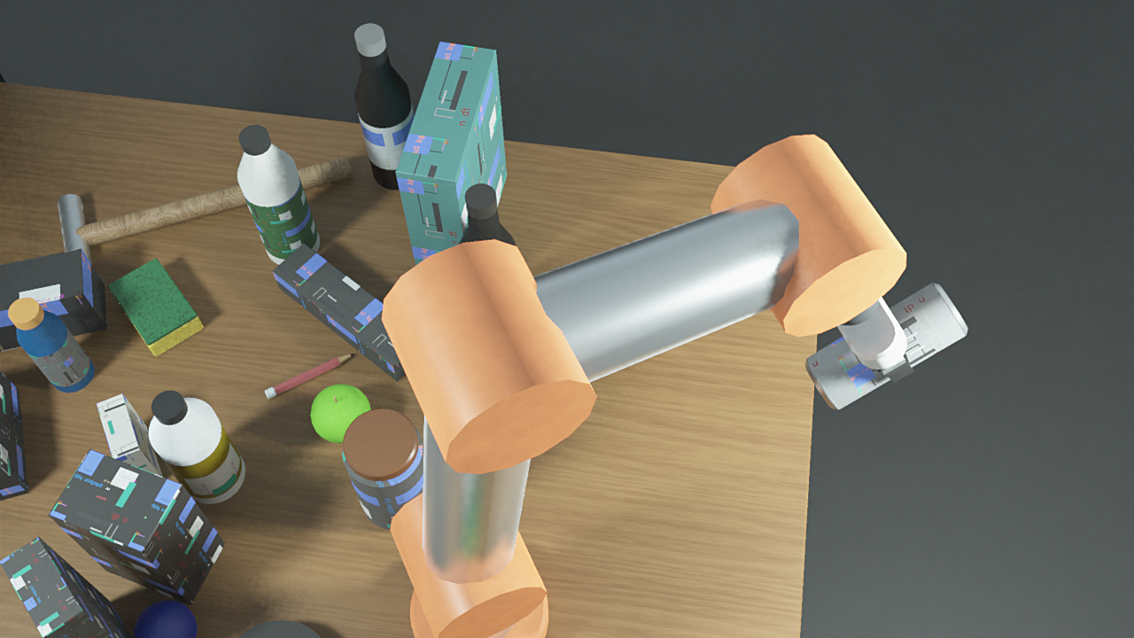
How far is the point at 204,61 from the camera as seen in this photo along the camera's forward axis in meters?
2.42

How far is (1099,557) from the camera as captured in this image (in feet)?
6.24

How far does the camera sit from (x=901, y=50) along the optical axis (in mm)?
2420

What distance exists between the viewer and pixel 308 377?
51.96 inches

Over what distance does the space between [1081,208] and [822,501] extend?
30.38 inches

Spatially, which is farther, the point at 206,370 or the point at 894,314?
the point at 206,370

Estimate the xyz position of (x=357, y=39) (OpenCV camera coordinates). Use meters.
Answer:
(-0.216, -0.288, 1.263)

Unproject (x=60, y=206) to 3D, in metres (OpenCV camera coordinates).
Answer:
(-0.583, -0.129, 1.414)

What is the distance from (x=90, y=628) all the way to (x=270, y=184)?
47.4 centimetres

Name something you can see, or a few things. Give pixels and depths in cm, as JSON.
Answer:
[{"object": "bottle", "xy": [381, 105], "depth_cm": 132.4}, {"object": "box", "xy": [138, 526], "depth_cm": 108.0}]

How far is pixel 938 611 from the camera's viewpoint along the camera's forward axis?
6.104 feet

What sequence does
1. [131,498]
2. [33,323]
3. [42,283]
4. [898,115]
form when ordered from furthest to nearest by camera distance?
[898,115] → [42,283] → [33,323] → [131,498]

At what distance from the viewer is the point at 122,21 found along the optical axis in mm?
2477

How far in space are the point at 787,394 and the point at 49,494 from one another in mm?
776

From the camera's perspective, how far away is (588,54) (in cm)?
242.2

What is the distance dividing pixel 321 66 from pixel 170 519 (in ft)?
4.86

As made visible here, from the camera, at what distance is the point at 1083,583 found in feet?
6.17

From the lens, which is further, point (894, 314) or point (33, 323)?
point (33, 323)
